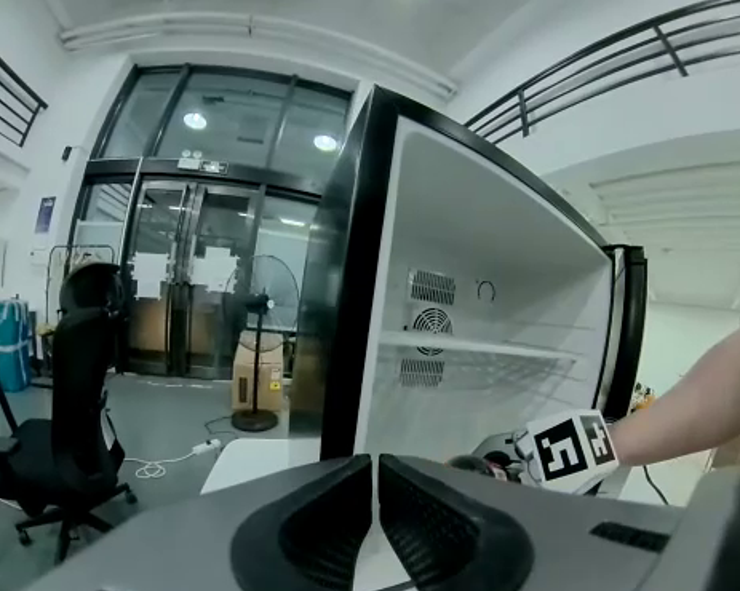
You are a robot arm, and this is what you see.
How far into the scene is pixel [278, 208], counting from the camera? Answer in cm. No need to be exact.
approx. 307 cm
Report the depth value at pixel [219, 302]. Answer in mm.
approx. 2712 mm
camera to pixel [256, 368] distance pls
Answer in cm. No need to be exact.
approx. 195 cm
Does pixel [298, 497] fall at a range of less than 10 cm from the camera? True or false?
true
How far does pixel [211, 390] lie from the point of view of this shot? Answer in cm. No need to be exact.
approx. 226 cm
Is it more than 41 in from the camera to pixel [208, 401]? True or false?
true
